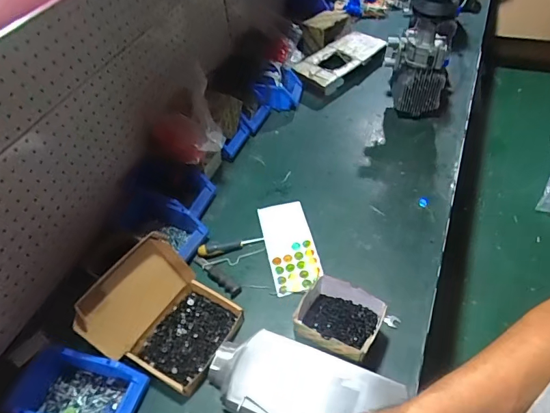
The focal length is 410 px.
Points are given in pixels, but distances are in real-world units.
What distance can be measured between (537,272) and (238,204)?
133.3 centimetres

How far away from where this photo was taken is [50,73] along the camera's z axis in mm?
794

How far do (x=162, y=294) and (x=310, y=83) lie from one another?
2.704 feet

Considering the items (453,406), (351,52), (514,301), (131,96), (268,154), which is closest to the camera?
(453,406)

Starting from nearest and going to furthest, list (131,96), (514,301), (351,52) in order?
(131,96), (351,52), (514,301)

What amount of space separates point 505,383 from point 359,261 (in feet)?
1.72

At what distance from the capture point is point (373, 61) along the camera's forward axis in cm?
135.8

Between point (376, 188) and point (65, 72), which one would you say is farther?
point (376, 188)

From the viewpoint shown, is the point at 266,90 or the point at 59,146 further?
the point at 266,90

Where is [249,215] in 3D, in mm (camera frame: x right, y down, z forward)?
(-61, 22, 1027)

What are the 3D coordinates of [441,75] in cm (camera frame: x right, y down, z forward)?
(46.4, -36.2, 111.5)

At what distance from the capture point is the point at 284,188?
1.06 m

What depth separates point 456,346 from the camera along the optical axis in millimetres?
1444

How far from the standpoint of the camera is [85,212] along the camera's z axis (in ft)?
3.12

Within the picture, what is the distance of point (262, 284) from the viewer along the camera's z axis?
0.89m

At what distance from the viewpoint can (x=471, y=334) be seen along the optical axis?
4.841 feet

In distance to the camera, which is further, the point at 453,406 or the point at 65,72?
the point at 65,72

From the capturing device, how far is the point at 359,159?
3.733 feet

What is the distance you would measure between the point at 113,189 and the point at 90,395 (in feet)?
1.48

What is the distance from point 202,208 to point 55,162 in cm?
31.4

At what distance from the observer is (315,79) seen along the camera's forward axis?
1.32 m

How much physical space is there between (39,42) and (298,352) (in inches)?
27.37

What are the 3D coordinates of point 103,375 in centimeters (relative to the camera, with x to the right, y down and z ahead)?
(-30.8, 30.6, 77.2)
